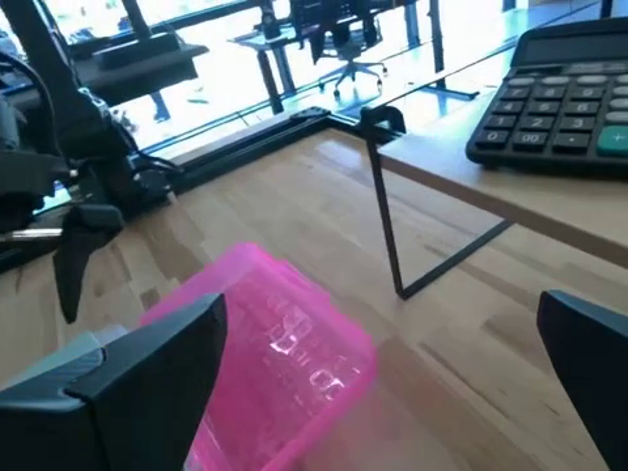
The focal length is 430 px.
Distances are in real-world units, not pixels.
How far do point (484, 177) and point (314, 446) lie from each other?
21.1 cm

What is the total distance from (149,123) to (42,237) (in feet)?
10.867

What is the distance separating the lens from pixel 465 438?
0.877ft

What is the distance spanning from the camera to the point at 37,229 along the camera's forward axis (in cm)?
37.8

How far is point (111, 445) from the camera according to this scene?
0.066m

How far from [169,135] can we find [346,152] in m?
2.919

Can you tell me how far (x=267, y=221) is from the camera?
564 mm

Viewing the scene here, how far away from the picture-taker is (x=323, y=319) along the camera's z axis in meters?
0.371

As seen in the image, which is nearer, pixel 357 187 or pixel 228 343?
pixel 228 343

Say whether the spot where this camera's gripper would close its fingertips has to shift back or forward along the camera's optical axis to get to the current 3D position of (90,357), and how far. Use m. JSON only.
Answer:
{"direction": "back", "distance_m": 0.034}

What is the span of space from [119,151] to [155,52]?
51.9 centimetres

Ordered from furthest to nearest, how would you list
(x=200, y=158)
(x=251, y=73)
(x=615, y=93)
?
(x=251, y=73)
(x=200, y=158)
(x=615, y=93)

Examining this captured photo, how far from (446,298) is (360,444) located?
5.90 inches

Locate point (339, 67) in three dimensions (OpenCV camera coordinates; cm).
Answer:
(24.3, -155.6, 393.0)

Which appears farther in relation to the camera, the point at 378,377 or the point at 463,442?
the point at 378,377

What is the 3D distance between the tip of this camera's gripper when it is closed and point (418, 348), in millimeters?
247

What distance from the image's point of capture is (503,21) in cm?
332.3

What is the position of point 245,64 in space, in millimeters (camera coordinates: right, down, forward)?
(-522, -1317, 3328)

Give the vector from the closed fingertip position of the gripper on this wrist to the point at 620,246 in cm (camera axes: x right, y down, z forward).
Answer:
(11.4, -1.4, 6.6)

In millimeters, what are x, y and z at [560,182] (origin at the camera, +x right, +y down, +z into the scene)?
(134, -29, 220)

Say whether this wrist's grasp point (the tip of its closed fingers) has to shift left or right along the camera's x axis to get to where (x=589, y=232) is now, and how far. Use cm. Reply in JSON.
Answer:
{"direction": "right", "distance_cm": 10.7}

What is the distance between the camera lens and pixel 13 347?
0.472 metres

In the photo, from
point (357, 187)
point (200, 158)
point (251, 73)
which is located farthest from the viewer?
point (251, 73)

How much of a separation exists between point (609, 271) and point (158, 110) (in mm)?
3531

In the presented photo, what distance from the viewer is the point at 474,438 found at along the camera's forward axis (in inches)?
10.46

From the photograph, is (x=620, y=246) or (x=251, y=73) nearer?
(x=620, y=246)

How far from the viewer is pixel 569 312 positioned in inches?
3.51
